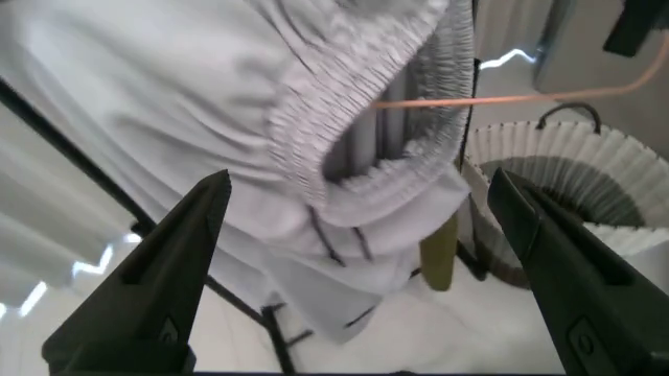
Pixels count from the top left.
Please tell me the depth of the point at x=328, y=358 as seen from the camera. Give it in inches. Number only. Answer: 44.5
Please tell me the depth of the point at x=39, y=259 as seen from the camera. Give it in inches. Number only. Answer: 55.0
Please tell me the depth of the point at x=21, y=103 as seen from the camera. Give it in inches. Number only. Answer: 16.3
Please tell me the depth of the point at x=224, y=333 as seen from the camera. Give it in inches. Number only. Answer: 49.1
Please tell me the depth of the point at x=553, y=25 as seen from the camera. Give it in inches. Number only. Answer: 62.0
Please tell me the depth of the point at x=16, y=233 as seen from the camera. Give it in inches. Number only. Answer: 50.0
